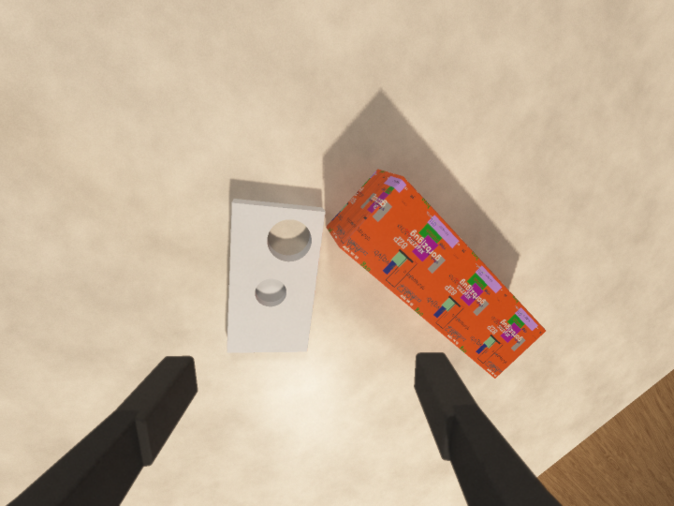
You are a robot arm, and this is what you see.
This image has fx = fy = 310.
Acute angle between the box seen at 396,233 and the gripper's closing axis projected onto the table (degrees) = 44 deg
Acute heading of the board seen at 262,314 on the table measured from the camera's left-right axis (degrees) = 82 deg
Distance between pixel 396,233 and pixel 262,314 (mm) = 146mm
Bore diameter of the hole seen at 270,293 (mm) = 29mm
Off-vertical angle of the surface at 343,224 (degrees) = 0 deg
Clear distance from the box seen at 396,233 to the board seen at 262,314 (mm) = 5mm
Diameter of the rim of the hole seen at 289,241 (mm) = 39mm
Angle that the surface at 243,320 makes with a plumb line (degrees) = 90 deg
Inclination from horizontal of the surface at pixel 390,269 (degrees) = 0 deg
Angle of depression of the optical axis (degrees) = 67 deg
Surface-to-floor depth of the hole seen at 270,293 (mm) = 9mm
